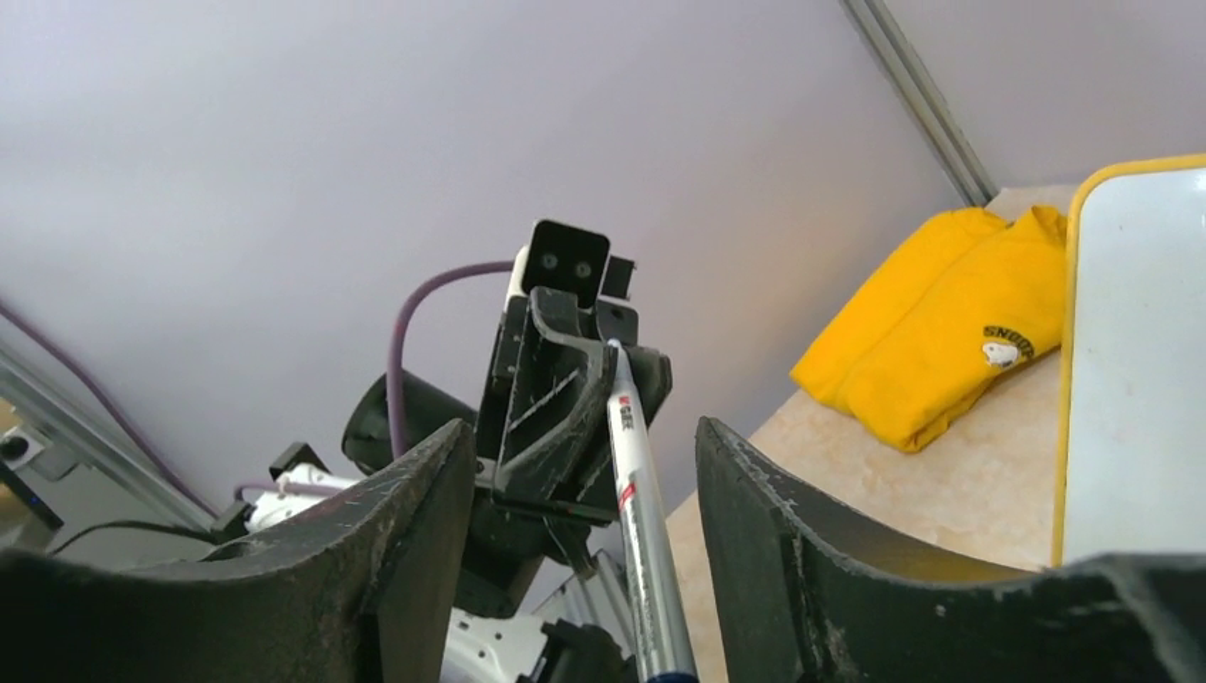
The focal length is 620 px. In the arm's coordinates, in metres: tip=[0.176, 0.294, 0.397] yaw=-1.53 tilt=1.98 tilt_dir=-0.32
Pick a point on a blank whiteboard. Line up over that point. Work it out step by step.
Blank whiteboard: at (1132, 501)
Where the gripper would land: (619, 466)
Error right in the picture: about 0.150 m
Error up in the picture: about 0.137 m (measured in the arm's xy plane; from this camera angle, the point appears below the landing spot)
Picture right, in the arm's axes = (cos(yaw), sin(yaw)) = (cos(-1.53), sin(-1.53)) = (0.041, -0.999)
Picture up, in the arm's axes = (-sin(yaw), cos(yaw)) = (0.999, 0.041)
Move = error right * picture right + error up * picture up = 0.150 * (0.041, -0.999) + 0.137 * (0.999, 0.041) = (0.143, -0.144) m
New position = tip + move = (0.176, 0.294) + (0.143, -0.144) = (0.319, 0.150) m
Length of the move = sqrt(0.143^2 + (-0.144)^2) = 0.203 m
Lined up already (within 0.02 m)? 0.203 >= 0.02, so no
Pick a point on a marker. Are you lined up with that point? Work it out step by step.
Marker: at (663, 641)
Where the gripper would land: (619, 466)
Error right in the picture: about 0.001 m
Error up in the picture: about -0.050 m
Picture right, in the arm's axes = (cos(yaw), sin(yaw)) = (cos(-1.53), sin(-1.53)) = (0.041, -0.999)
Picture up, in the arm's axes = (-sin(yaw), cos(yaw)) = (0.999, 0.041)
Move = error right * picture right + error up * picture up = 0.001 * (0.041, -0.999) + (-0.050) * (0.999, 0.041) = (-0.050, -0.003) m
New position = tip + move = (0.176, 0.294) + (-0.050, -0.003) = (0.126, 0.291) m
Length of the move = sqrt((-0.050)^2 + (-0.003)^2) = 0.050 m
Lined up (within 0.02 m)? 0.050 >= 0.02, so no
